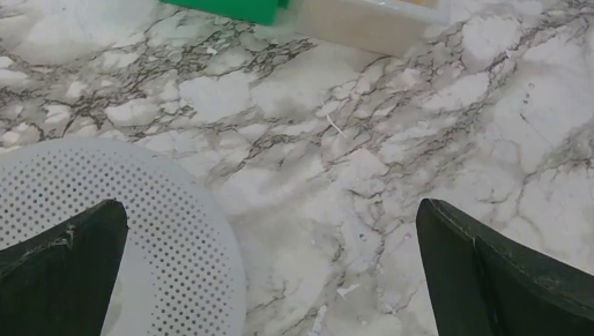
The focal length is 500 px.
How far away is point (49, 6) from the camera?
1.329 feet

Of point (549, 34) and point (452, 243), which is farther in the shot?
point (549, 34)

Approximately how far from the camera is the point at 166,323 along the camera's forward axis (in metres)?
0.295

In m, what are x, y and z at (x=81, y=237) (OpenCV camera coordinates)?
(-0.050, 0.016, 0.117)

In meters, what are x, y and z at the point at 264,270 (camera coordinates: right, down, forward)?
(-0.025, 0.077, 0.378)

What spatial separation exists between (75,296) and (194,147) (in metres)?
0.286

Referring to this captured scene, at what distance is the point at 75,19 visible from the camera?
40.6 centimetres

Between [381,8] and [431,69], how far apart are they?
0.103 metres

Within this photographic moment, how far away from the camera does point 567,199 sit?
0.440 m

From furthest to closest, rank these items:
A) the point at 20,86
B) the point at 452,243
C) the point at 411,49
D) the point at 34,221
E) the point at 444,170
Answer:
1. the point at 411,49
2. the point at 444,170
3. the point at 20,86
4. the point at 34,221
5. the point at 452,243

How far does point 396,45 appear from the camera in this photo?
42.7 cm

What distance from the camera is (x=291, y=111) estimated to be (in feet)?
1.368

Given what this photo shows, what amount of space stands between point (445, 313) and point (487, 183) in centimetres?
33.0

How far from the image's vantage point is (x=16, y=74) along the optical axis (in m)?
0.386

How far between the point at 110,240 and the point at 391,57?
0.360m

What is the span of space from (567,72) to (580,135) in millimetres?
65

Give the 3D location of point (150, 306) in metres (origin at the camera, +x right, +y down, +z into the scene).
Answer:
(-0.086, 0.081, 0.296)

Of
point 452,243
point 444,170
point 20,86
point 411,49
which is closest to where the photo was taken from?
point 452,243

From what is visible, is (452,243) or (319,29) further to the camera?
(319,29)

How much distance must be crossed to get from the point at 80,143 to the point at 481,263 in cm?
27.5

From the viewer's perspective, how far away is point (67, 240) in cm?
11.0

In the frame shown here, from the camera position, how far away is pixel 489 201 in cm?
42.6

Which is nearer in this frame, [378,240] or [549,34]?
[378,240]
